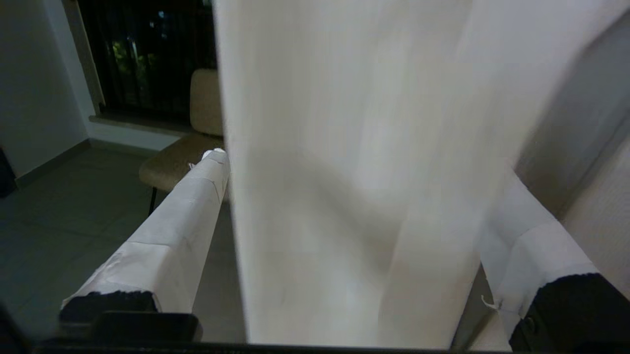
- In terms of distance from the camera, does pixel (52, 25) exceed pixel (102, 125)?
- No
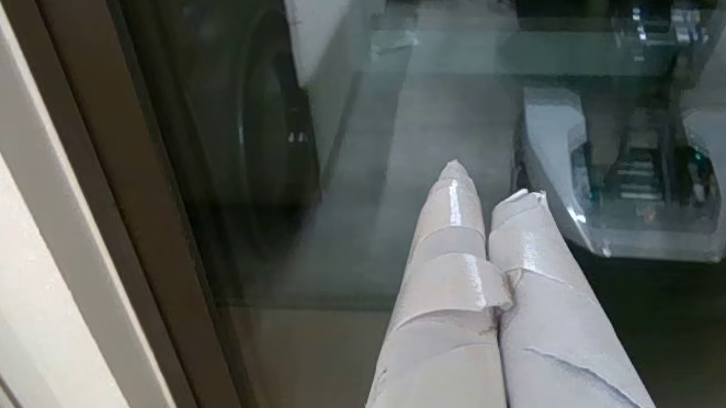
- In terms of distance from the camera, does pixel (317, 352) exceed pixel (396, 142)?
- Yes
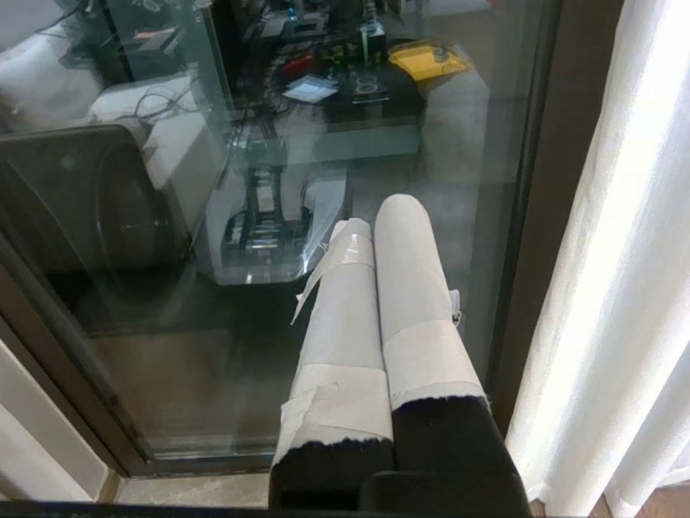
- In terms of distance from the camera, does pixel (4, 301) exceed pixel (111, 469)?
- No
